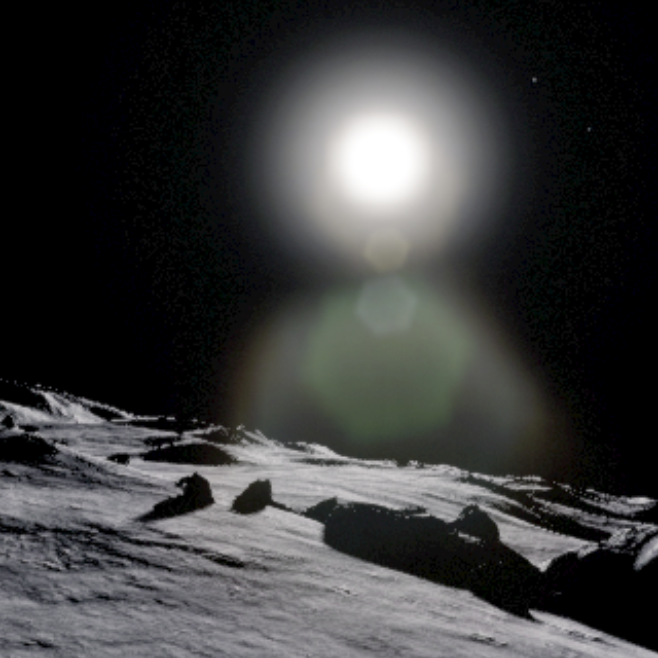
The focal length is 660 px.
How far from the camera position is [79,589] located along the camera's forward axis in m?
15.8

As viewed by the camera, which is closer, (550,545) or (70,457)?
(70,457)

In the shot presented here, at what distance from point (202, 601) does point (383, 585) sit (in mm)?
6748

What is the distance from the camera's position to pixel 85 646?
478 inches

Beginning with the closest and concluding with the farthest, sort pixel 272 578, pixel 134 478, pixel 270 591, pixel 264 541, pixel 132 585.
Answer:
pixel 132 585 → pixel 270 591 → pixel 272 578 → pixel 264 541 → pixel 134 478

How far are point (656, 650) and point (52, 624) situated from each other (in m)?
19.4

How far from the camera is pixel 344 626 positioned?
51.1ft

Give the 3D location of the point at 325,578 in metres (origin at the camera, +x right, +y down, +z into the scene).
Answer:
(0.07, 7.42, 20.40)

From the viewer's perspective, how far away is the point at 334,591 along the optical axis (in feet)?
62.1

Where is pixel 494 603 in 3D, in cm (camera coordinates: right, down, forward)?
(569, 917, 2241)

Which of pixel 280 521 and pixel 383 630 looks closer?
pixel 383 630

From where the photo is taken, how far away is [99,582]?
16.6 metres

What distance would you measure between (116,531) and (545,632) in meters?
14.0

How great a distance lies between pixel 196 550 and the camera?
22.0 m

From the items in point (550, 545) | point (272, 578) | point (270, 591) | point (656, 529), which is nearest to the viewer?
point (270, 591)

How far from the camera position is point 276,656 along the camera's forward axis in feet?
42.1

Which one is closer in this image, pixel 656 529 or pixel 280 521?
pixel 656 529

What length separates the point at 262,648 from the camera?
13219 mm

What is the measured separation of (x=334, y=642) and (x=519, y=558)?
18.5 metres

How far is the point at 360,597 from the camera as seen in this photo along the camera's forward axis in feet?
61.4

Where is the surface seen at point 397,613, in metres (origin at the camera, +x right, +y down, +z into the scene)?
(1.90, 7.30, 17.48)

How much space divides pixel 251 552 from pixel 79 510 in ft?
24.3

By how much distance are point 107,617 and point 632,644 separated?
53.5 ft
